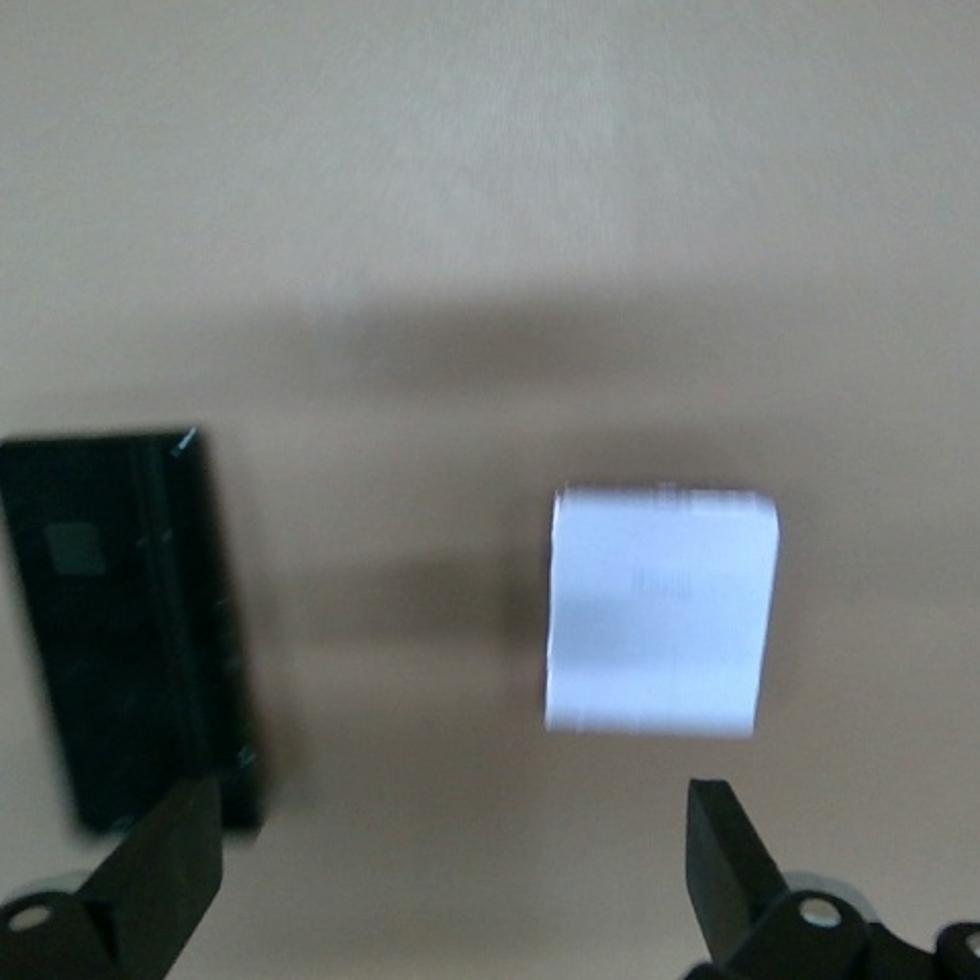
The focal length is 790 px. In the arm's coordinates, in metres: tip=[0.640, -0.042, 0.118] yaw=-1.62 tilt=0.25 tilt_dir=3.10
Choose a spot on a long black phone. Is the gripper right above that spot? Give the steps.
Long black phone: at (127, 623)
Where the gripper would land: (473, 562)
Offset right in the image ≈ -0.122 m
Offset up in the image ≈ -0.018 m
Image right, in the arm's axes = (cos(yaw), sin(yaw)) = (cos(-1.62), sin(-1.62)) = (-0.049, -0.999)
Image up, in the arm's axes = (-sin(yaw), cos(yaw)) = (0.999, -0.049)
Move = offset right × image right + offset up × image up = -0.122 × (-0.049, -0.999) + (-0.018) × (0.999, -0.049) = (-0.012, 0.123) m
New position = tip + move = (0.640, -0.042) + (-0.012, 0.123) = (0.628, 0.081) m
Length of the move = √((-0.012)² + 0.123²) = 0.124 m
Lined up (within 0.02 m)? 0.124 ≥ 0.02, so no
